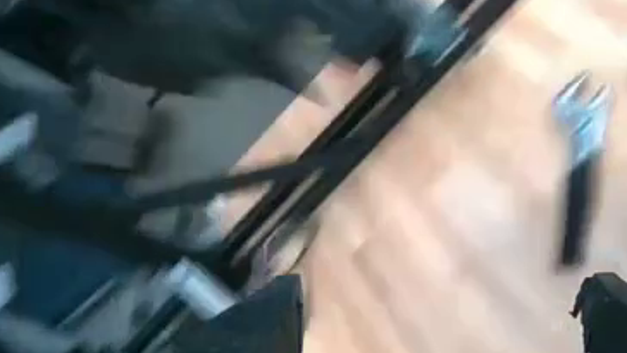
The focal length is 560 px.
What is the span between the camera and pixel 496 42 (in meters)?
0.66

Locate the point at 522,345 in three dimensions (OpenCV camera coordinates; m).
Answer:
(0.197, 0.159, 0.497)

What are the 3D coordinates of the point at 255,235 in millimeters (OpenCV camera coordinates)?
(-77, 83, 803)

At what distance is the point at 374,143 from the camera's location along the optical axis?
28.49 inches

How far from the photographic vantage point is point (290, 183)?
78.6 centimetres

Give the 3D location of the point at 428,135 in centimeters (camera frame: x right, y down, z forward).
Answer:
(14.2, -5.0, 67.4)

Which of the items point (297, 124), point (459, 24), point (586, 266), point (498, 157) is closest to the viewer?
point (586, 266)

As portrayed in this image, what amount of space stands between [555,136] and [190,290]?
1.587 ft

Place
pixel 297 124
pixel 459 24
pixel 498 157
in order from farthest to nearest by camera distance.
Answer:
pixel 297 124, pixel 459 24, pixel 498 157

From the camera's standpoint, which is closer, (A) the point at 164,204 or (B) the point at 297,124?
(A) the point at 164,204

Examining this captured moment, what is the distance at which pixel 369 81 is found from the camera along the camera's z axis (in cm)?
75.3

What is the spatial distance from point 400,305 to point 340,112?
282 mm

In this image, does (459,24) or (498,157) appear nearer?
(498,157)

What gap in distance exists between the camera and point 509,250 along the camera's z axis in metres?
0.54

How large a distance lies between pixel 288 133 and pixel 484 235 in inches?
14.80

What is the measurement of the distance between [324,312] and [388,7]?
0.36 m

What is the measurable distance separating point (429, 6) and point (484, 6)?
2.80 inches

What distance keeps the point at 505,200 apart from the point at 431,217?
0.298ft

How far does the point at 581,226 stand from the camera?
1.627 ft

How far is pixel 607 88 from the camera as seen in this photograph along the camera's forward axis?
53.9cm

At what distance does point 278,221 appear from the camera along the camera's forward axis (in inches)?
30.71

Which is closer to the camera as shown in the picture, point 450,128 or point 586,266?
point 586,266

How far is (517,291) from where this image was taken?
0.52 metres
